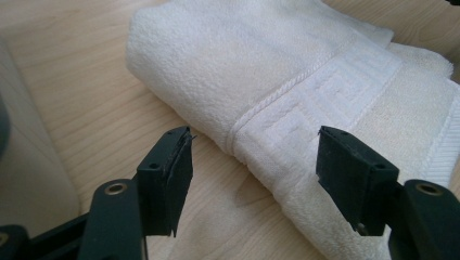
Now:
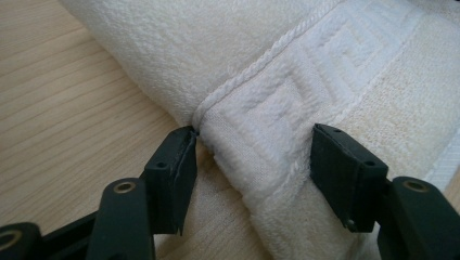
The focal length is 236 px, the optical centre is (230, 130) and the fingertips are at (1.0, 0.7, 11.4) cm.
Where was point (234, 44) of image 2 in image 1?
[253, 85]
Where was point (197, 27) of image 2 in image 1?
[226, 77]
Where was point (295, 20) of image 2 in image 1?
[296, 72]
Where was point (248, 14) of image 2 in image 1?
[262, 68]
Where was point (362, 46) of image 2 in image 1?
[352, 86]
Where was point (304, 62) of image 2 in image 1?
[305, 98]
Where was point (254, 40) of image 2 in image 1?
[267, 83]
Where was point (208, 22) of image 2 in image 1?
[233, 73]
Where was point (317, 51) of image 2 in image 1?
[314, 91]
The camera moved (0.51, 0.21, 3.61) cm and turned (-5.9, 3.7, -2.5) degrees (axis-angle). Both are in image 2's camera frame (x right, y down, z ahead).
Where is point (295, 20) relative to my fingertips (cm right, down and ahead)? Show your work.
In image 1: (296, 72)
Lens distortion: small, but the shift is too small to rely on once the turn is undone
Estimated depth ≈ 12.6 cm
Right of the camera = (x − centre x) × depth / focal length = (295 − 230) × 12.6 / 236 = 3.5 cm
Down from the camera = (y − centre y) × depth / focal length = (20 − 130) × 12.6 / 236 = -5.9 cm
Offset = (right, down, depth) − fingertips = (3.5, -5.9, 12.6) − (1.0, 0.7, 11.4) = (2.5, -6.6, 1.2) cm
Would closing now pinch that exact spot? no
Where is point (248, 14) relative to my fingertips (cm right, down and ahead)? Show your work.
In image 1: (262, 68)
Lens distortion: small
Without the rotation = (262, 68) rotated by (5.9, -3.7, 2.5) degrees = (251, 43)
Disparity in y = 43 − 14 = 29 px
Pixels from centre = 43 − 130 = -87 px
Depth = (focal length × move down − pixels from centre × move ahead) / disparity = (236 × 0.21 − (-87) × 3.61) / 29 = (49.56 − (-314.07)) / 29 = 363.63 / 29 = 12.5 cm
Right of the camera = (x − centre x) × depth / focal length = (248 − 230) × 12.5 / 236 = 1.0 cm
Down from the camera = (y − centre y) × depth / focal length = (14 − 130) × 12.5 / 236 = -6.1 cm
Offset = (right, down, depth) − fingertips = (1.0, -6.1, 12.5) − (1.0, 0.7, 11.4) = (0.0, -6.8, 1.1) cm
Would closing now pinch that exact spot? no
